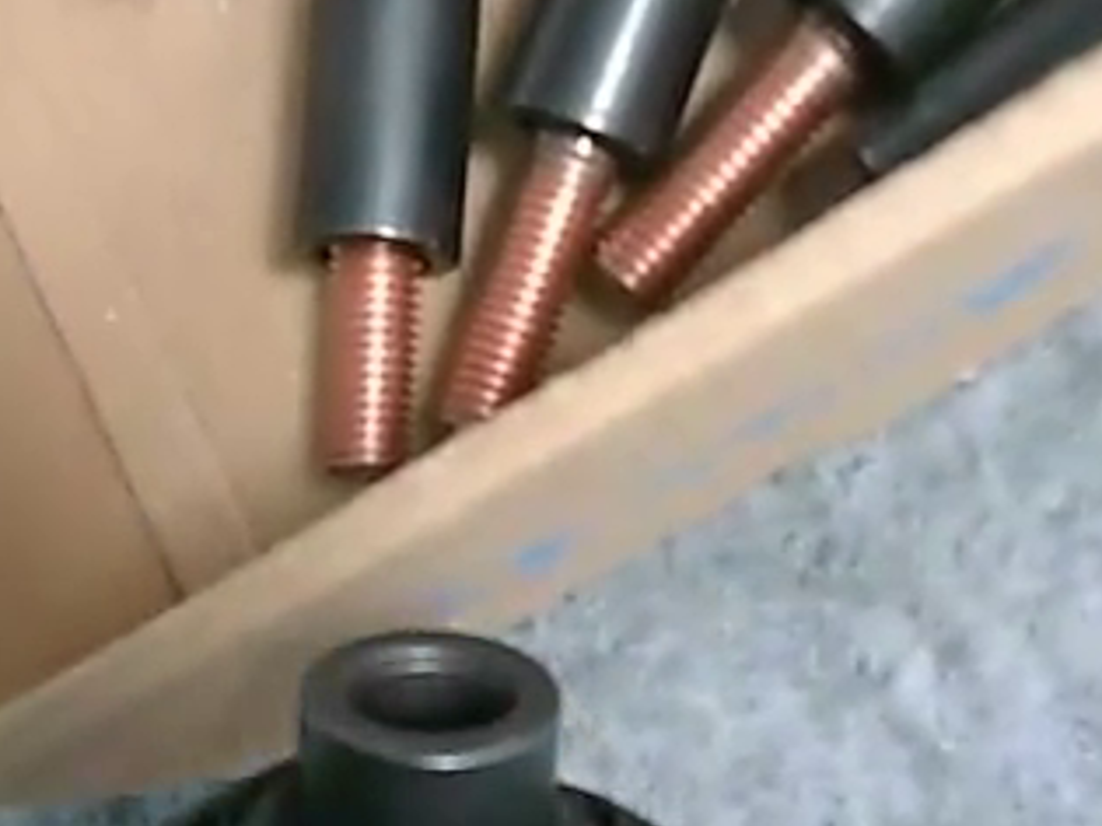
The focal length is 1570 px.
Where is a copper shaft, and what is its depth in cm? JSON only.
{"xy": [732, 159], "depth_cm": 15.0}
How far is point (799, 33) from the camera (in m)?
0.15
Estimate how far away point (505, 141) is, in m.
0.17
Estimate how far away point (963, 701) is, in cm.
14.7
